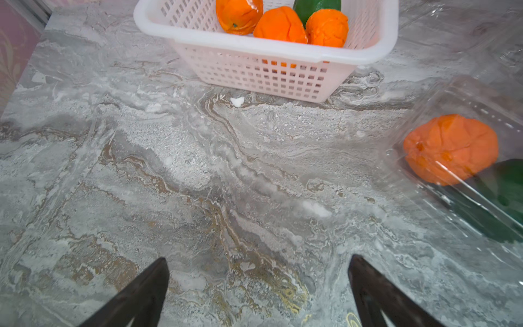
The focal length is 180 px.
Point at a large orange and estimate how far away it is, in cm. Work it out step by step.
Position in the image: (280, 25)
Endpoints: (259, 20), (302, 25)
Apparent size = sqrt((302 - 259)^2 + (25 - 20)^2) = 43 px
Physical size: about 5.5 cm
Depth = focal length * physical size / apparent size = 180 * 5.5 / 43 = 23.0 cm
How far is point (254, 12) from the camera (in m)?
0.273
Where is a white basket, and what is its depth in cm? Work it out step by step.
Position in the image: (295, 70)
Endpoints: (176, 51), (389, 51)
Apparent size = 389 - 176 = 213 px
Physical size: about 21.9 cm
Depth = focal length * physical size / apparent size = 180 * 21.9 / 213 = 18.5 cm
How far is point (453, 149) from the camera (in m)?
0.174
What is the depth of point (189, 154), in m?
0.247
